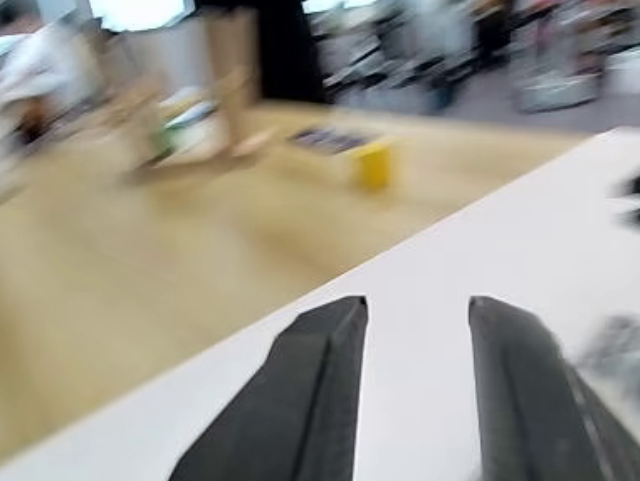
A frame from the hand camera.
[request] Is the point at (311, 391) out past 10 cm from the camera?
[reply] no
